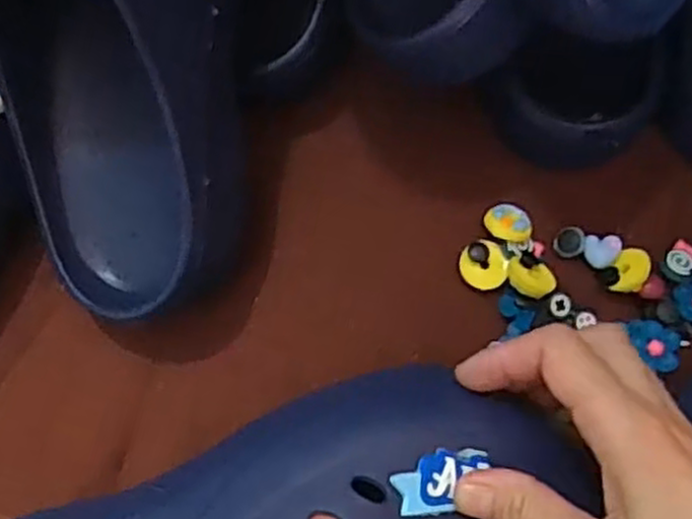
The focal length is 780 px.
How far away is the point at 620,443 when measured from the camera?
24.3 centimetres

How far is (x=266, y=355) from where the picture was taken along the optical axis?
38.3cm

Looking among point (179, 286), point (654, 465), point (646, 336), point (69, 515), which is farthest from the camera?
point (646, 336)

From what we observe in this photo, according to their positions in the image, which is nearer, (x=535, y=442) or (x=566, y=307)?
(x=535, y=442)

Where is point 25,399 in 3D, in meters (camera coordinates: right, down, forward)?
(-0.154, 0.068, 0.375)

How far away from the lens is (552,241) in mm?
388

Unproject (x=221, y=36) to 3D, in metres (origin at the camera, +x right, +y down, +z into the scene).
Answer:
(-0.053, -0.095, 0.330)

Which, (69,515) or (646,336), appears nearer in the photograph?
(69,515)

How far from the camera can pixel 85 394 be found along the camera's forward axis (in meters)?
0.376

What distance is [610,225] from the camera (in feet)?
1.279

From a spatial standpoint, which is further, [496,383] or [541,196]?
[541,196]

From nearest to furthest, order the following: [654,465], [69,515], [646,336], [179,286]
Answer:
[654,465] → [69,515] → [179,286] → [646,336]

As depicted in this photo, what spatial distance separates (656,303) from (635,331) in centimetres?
2.1

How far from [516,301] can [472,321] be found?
0.024 meters

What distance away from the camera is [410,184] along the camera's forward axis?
400 mm

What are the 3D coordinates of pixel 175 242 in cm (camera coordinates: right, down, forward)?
(-7.2, -0.7, 32.6)

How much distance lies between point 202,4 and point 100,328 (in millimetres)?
168

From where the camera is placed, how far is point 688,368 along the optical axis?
37.0 centimetres

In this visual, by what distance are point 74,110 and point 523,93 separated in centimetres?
21.3

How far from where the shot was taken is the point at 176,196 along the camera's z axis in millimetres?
320

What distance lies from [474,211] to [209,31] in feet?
0.517

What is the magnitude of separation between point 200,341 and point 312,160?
109mm

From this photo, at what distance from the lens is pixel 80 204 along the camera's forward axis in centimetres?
35.9
